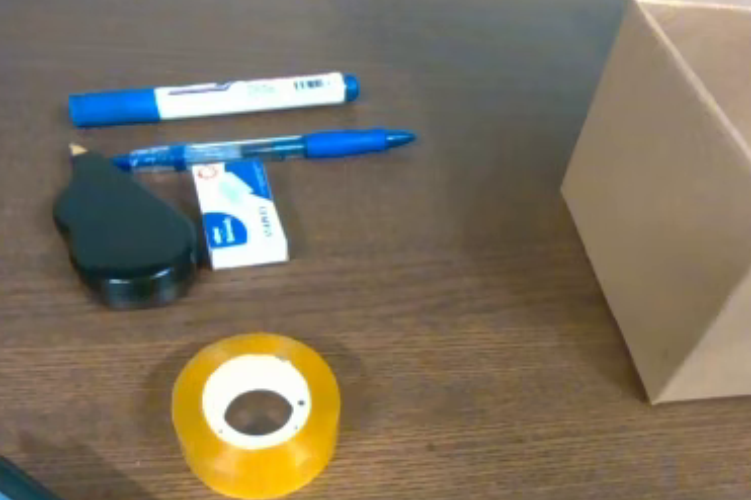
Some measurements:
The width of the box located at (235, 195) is twenty-nine millimetres.
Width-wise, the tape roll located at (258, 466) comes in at fifty-two millimetres.
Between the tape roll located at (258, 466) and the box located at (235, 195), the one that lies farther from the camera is the box.
